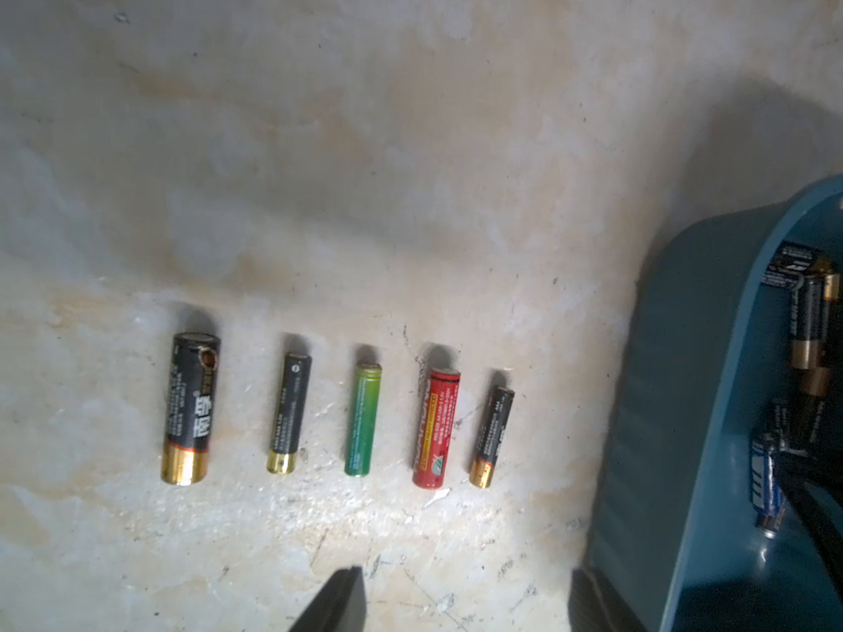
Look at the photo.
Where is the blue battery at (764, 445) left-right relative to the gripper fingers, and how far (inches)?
It's 6.5 in right.
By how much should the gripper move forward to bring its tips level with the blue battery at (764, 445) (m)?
About 0.130 m, forward only.
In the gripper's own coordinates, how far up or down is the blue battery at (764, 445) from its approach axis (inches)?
The gripper should go 2.6 in down.
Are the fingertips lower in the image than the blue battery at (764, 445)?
Yes.
